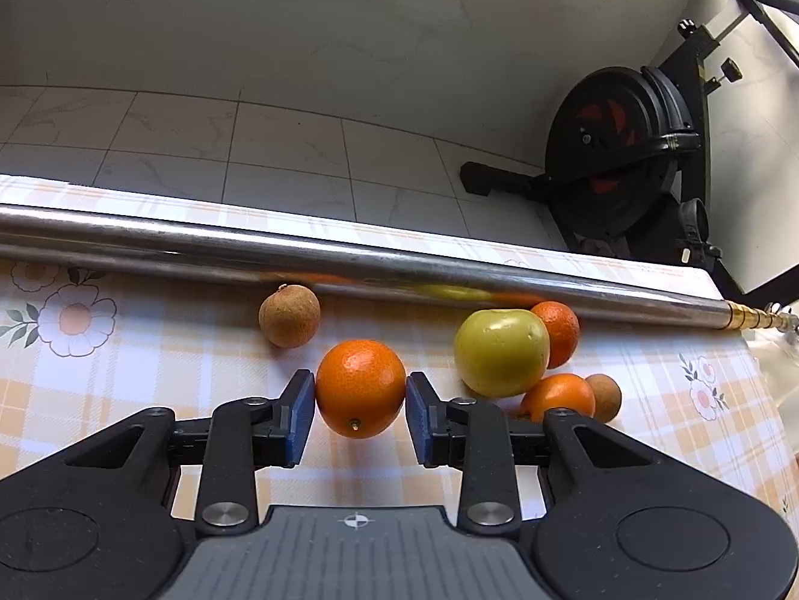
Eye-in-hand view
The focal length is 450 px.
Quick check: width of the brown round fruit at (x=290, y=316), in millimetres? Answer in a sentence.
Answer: For the brown round fruit at (x=290, y=316), the width is 28 millimetres.
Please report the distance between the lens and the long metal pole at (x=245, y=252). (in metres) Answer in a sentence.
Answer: The long metal pole at (x=245, y=252) lies at roughly 0.203 metres from the camera.
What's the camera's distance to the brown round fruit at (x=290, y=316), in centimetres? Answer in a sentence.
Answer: From the lens, the brown round fruit at (x=290, y=316) is about 19.0 centimetres away.
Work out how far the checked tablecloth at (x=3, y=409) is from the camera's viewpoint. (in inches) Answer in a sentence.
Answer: The distance from the camera to the checked tablecloth at (x=3, y=409) is 5.4 inches.
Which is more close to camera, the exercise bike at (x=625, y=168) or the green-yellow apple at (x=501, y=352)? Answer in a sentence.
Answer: Between the green-yellow apple at (x=501, y=352) and the exercise bike at (x=625, y=168), the nearer to the camera turns out to be the green-yellow apple.
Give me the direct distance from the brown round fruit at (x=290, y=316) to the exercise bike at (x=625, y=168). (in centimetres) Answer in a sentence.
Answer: The distance separating the brown round fruit at (x=290, y=316) and the exercise bike at (x=625, y=168) is roughly 102.6 centimetres.
